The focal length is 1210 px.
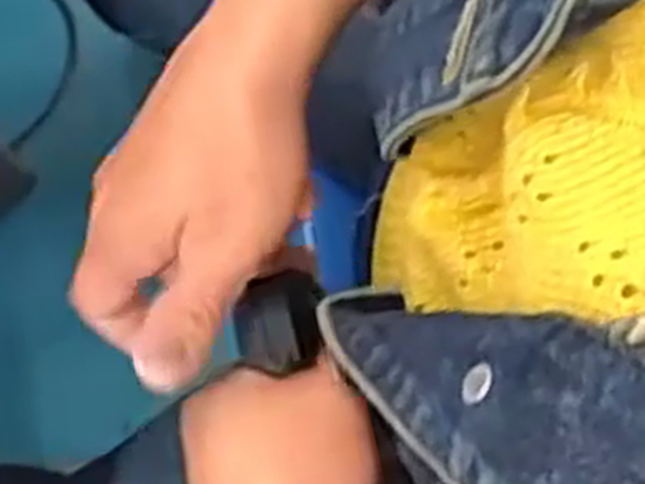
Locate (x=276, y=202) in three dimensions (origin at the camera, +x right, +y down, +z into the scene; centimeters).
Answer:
(-1.3, -1.2, 35.4)

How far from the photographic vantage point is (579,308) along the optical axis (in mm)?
243

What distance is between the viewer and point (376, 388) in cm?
27.9

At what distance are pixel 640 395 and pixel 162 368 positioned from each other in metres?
0.18

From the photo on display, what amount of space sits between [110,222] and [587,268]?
17.0cm

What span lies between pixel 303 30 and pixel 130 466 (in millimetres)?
270

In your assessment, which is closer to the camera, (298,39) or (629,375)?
(629,375)

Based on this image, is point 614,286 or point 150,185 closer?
point 614,286

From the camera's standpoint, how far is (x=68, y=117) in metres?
1.10

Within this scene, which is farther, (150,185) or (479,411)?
(150,185)

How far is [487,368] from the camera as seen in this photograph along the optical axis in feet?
0.79

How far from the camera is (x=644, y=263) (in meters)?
0.23

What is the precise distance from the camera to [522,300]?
10.22 inches

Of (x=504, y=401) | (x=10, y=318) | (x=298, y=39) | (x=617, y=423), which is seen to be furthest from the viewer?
(x=10, y=318)

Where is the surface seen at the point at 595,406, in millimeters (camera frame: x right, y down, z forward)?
(45, 27, 207)

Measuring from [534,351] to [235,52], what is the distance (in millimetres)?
149

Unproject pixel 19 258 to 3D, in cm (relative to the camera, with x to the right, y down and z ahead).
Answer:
(-27.5, 1.6, 108.1)

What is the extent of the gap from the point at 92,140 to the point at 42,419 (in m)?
0.26

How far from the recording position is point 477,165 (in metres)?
0.33

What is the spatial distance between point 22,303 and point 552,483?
0.92m

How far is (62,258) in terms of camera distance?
1.09 m

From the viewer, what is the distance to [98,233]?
372mm

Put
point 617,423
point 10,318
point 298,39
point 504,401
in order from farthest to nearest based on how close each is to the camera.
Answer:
point 10,318 > point 298,39 > point 504,401 > point 617,423
